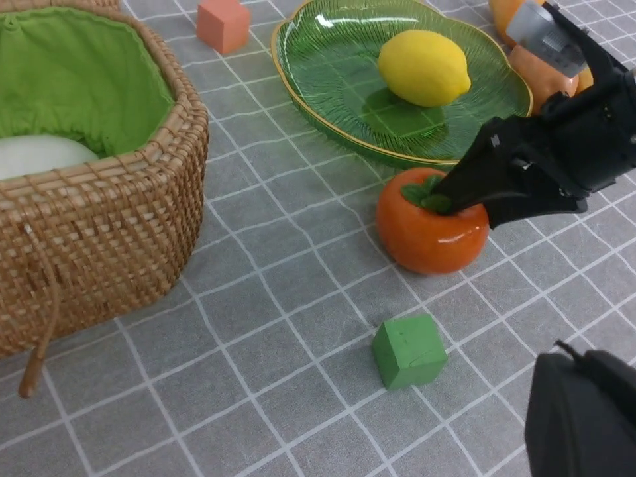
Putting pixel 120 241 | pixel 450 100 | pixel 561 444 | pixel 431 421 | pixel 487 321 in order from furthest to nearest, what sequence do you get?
pixel 450 100 > pixel 487 321 > pixel 431 421 > pixel 120 241 > pixel 561 444

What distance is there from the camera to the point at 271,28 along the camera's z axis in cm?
67.2

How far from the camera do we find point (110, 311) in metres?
0.38

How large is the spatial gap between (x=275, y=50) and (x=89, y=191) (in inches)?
12.82

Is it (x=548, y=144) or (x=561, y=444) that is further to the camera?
(x=548, y=144)

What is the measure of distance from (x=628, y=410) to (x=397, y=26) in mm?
621

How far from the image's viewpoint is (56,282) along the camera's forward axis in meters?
0.33

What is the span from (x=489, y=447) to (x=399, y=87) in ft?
1.11

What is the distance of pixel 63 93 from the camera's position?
428 mm

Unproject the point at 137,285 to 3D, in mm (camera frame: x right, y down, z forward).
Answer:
(-112, 29, 376)

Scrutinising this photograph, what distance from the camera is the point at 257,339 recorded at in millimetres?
410

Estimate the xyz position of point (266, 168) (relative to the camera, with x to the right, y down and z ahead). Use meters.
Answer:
(-0.045, -0.061, 0.523)

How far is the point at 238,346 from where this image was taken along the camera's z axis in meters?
0.40

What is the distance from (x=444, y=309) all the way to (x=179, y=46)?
376mm

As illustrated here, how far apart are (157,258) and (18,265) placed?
7.6 cm

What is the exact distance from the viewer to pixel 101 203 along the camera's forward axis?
0.31 meters

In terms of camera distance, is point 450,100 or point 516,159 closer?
point 516,159

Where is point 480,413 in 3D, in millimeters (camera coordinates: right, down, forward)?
(112, 121, 408)

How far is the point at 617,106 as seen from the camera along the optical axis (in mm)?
329

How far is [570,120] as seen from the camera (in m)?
0.35

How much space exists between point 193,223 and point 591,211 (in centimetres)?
39.6

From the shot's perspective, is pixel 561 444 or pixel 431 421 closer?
pixel 561 444

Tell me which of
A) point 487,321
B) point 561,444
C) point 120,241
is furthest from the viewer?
point 487,321
